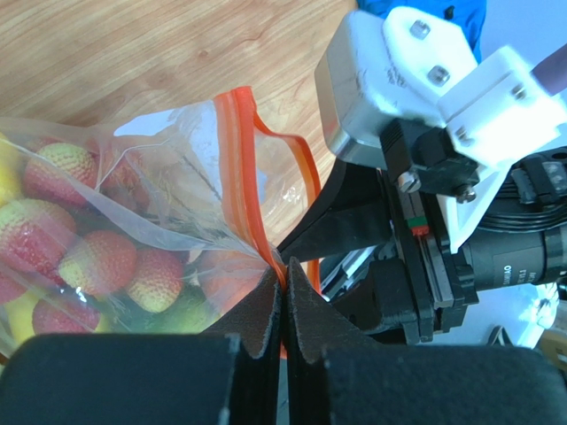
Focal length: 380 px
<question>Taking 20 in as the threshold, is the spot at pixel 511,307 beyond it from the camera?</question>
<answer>Yes.</answer>
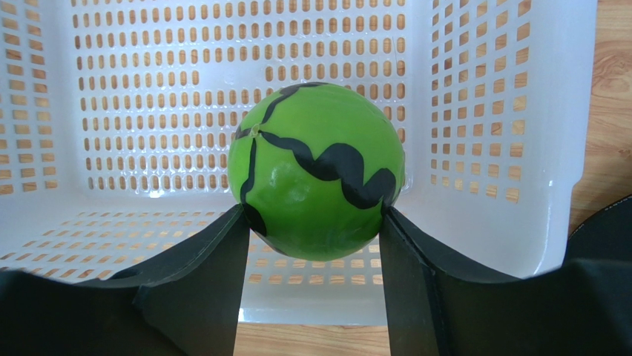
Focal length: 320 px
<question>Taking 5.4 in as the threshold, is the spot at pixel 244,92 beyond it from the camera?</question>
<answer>Yes.</answer>
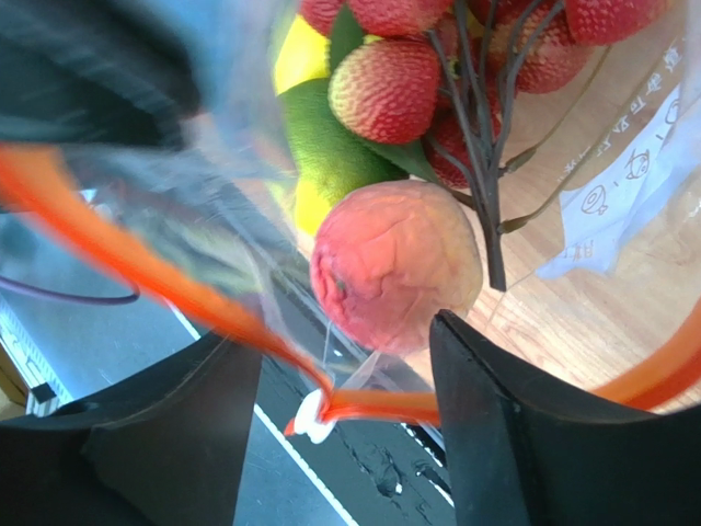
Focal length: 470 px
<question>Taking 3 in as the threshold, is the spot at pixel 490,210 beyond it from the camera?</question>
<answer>Yes.</answer>
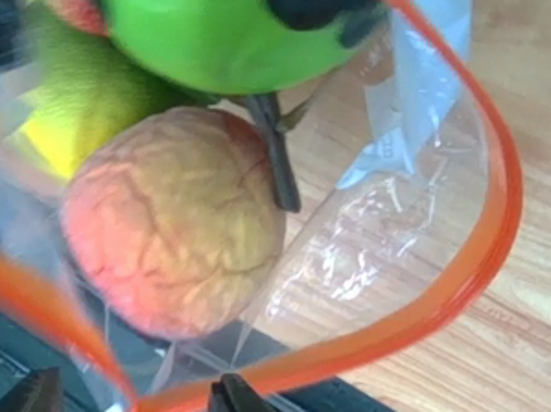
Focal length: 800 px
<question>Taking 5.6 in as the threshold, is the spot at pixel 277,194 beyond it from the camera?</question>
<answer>Yes.</answer>
